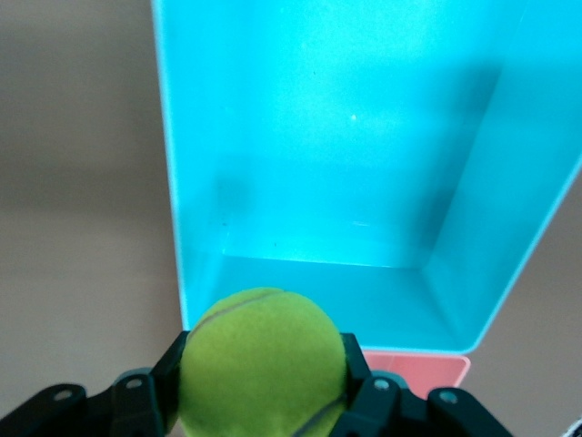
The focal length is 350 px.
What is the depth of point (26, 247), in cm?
34.7
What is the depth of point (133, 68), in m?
0.263
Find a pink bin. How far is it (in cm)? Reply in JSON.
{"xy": [425, 372], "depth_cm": 36.6}
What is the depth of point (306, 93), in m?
0.277
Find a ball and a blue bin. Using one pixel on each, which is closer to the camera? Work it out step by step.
Ball: pixel (264, 361), depth ≈ 11.4 cm
Blue bin: pixel (375, 157), depth ≈ 30.7 cm
Depths: 11.4 < 30.7
Closer: ball
